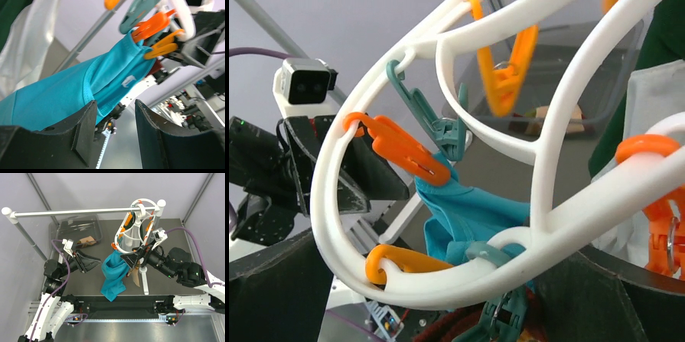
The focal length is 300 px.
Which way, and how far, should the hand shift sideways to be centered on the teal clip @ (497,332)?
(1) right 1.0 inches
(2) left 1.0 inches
(1) right 1.0 inches
